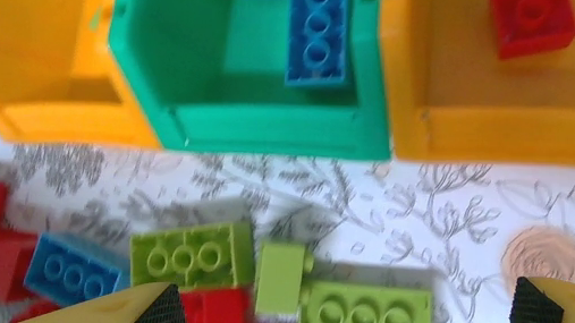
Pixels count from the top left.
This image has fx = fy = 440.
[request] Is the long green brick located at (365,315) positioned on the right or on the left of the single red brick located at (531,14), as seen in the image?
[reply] left
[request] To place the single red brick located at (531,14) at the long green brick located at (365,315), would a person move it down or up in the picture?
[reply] down
